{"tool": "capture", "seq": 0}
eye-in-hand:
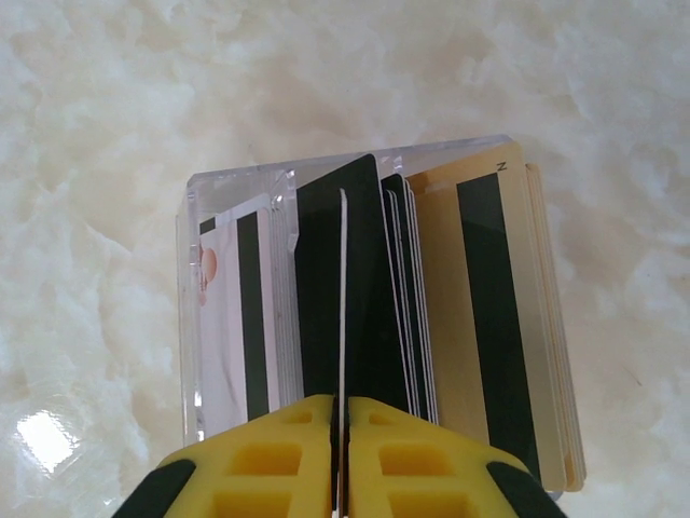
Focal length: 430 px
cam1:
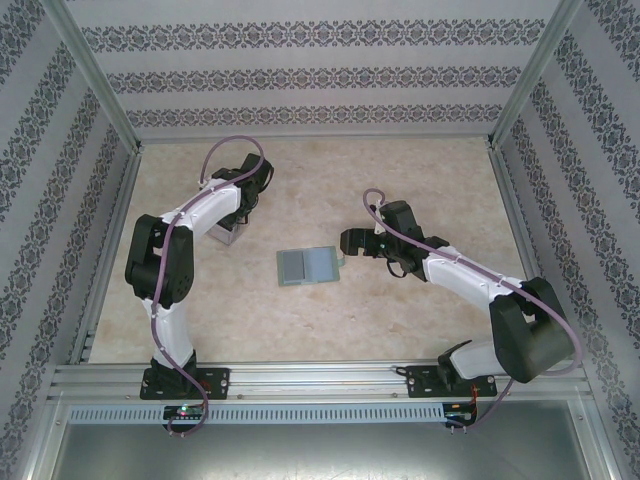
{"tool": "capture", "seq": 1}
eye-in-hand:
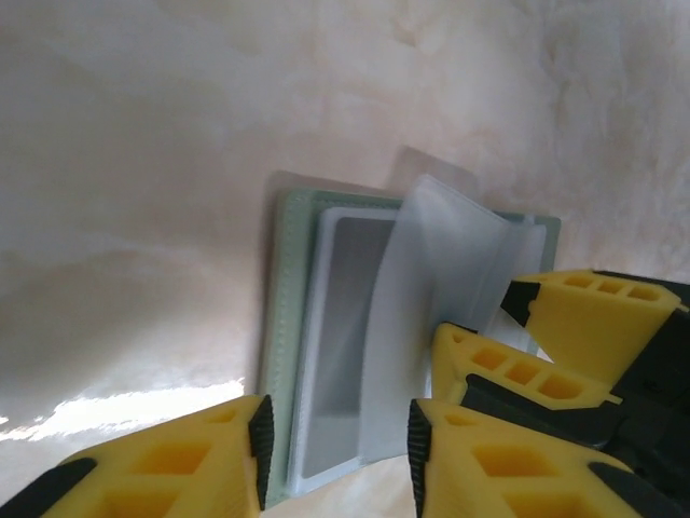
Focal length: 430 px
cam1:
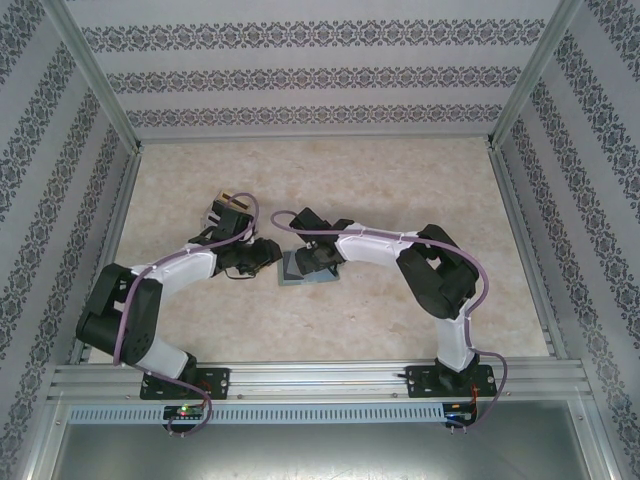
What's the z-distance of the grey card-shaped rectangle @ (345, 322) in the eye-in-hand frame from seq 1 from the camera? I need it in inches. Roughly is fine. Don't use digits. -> Six inches
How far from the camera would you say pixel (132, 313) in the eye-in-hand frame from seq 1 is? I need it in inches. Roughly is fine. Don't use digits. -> Four inches
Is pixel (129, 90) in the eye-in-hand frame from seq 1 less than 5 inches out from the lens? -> Yes
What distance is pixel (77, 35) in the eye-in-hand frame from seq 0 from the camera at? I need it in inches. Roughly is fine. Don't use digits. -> Seven inches
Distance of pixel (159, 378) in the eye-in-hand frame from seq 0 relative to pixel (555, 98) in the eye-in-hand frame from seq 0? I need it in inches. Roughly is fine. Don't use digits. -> Eight inches
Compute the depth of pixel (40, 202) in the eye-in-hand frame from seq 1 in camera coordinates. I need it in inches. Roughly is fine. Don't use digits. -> Three inches
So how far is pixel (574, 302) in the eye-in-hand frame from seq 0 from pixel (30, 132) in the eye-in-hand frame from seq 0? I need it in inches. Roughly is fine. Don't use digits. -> Ten inches
